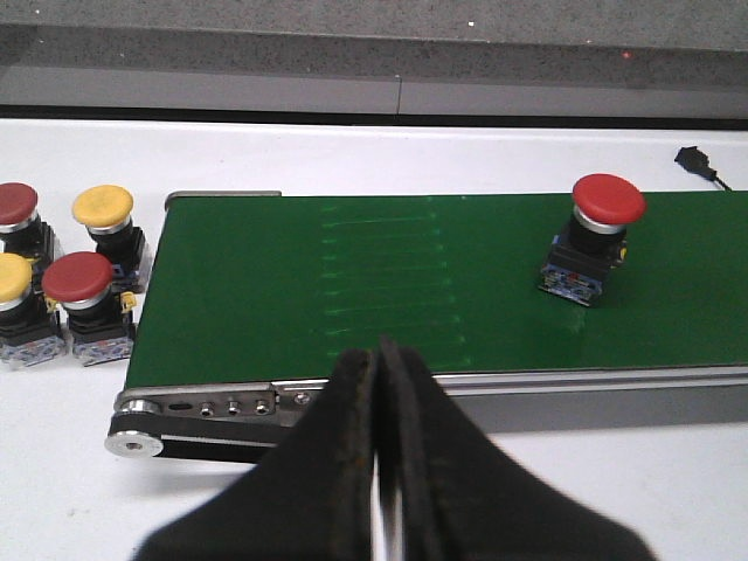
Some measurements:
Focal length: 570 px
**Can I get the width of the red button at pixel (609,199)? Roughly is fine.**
4 cm.

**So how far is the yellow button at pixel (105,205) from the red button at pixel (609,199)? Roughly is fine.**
31 cm.

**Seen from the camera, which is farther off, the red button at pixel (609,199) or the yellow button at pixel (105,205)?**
The yellow button.

